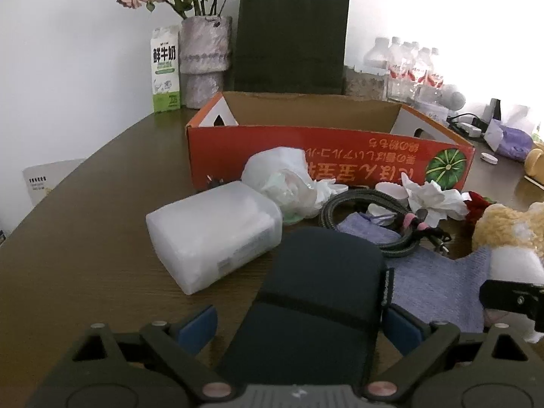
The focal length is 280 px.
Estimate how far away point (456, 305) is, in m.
0.180
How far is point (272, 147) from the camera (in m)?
0.265
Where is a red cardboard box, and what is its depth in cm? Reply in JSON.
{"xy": [322, 151], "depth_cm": 27.3}
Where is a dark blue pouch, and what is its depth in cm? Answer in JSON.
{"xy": [322, 287], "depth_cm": 15.9}
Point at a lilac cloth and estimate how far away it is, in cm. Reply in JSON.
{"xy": [435, 287], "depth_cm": 19.6}
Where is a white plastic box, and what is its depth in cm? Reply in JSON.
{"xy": [216, 234], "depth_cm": 18.5}
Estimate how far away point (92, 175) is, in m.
0.325
